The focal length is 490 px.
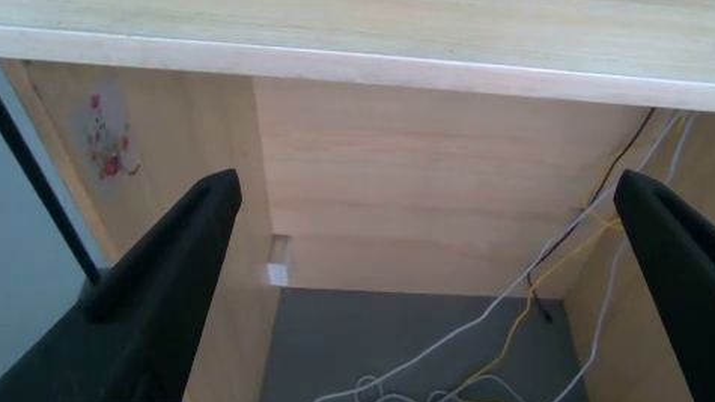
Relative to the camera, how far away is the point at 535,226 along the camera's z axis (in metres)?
1.076

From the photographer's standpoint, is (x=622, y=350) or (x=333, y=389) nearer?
(x=622, y=350)

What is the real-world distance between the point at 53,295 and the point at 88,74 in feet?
3.516

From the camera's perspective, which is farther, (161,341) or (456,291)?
(456,291)

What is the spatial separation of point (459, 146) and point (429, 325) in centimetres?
48.8

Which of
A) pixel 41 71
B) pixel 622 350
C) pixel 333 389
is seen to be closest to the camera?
pixel 41 71

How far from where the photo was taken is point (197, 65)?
10.78 inches

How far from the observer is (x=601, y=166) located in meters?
0.940

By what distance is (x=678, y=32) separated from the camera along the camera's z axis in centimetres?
31.4

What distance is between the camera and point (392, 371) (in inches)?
44.41

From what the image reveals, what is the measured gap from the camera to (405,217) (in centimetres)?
107.2

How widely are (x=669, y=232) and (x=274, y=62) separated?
216 mm

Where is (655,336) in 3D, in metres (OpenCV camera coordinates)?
(0.552, 0.252, 0.869)

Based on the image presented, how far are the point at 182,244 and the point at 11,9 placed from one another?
261 mm

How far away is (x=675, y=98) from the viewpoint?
10.70 inches

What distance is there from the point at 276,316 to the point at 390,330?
0.910ft

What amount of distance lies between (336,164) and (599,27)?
69.4 centimetres

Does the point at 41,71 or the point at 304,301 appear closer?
the point at 41,71

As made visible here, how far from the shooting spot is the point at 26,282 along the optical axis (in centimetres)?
125.9

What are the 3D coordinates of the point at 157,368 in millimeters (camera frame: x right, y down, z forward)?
(-35, 29, 88)

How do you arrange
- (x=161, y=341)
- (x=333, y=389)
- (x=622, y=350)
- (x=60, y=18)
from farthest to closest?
(x=333, y=389) > (x=622, y=350) > (x=60, y=18) > (x=161, y=341)

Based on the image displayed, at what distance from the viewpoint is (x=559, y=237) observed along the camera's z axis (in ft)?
3.597

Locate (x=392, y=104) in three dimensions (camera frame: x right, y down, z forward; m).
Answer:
(0.061, -0.169, 0.871)
